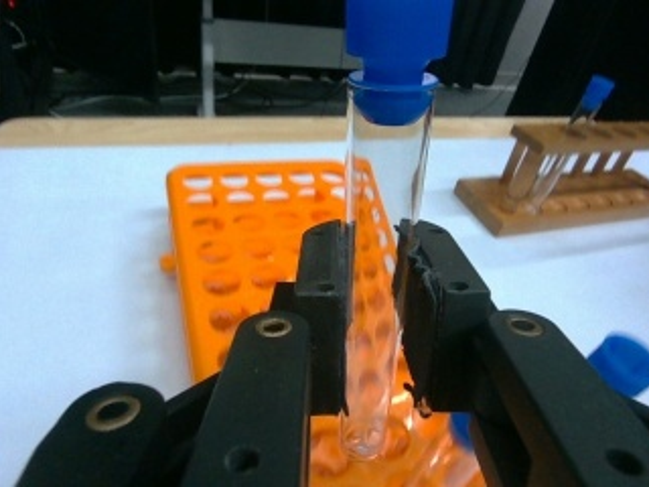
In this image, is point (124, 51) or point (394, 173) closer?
point (394, 173)

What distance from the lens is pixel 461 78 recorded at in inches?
101.07

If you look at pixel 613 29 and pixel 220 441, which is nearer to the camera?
pixel 220 441

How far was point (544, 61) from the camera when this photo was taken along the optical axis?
55.85 inches

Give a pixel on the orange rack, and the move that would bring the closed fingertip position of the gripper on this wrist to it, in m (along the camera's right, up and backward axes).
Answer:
(256, 244), offset (-0.048, 0.007, -0.125)

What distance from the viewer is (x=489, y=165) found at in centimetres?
46.4

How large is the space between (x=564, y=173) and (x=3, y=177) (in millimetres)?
493

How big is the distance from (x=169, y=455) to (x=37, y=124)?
46.8cm

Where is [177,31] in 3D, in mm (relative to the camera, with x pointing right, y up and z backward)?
(-653, 943, -1961)

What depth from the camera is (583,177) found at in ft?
1.448

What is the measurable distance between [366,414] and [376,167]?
0.054 metres

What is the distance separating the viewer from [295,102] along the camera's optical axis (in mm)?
2052

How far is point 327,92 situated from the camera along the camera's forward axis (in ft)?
7.216

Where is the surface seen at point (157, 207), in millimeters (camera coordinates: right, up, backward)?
(-122, 26, -324)

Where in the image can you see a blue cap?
(396, 49)

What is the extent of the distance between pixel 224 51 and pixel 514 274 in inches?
62.68

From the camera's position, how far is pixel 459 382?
0.260 ft

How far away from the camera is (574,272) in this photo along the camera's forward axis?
34.2 centimetres
